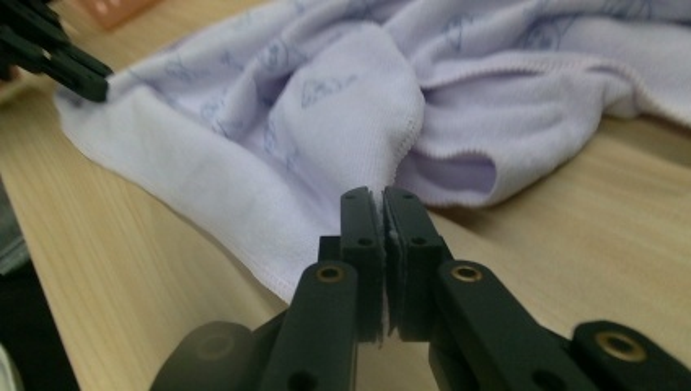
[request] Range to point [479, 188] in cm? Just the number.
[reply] 14.9
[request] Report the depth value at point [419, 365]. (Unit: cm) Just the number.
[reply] 12.9
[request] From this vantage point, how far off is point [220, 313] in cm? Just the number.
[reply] 15.9
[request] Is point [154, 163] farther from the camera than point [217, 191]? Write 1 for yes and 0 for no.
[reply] 1
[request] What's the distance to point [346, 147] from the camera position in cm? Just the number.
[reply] 14.2
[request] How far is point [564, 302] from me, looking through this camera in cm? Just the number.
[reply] 13.0
